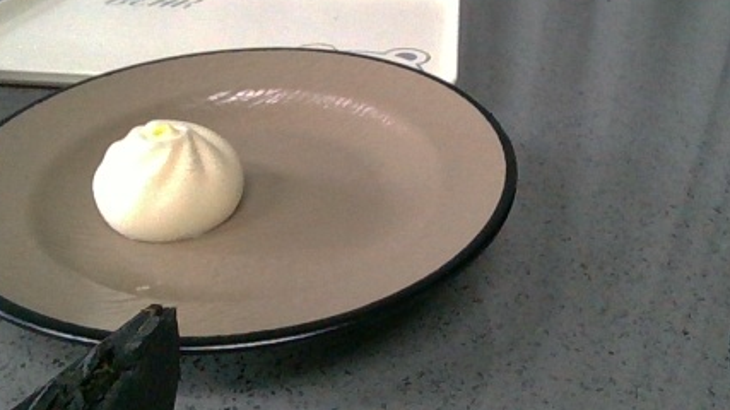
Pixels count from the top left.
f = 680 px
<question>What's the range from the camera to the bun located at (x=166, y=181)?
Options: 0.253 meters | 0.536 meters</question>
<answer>0.253 meters</answer>
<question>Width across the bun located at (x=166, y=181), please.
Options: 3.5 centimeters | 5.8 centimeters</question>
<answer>5.8 centimeters</answer>
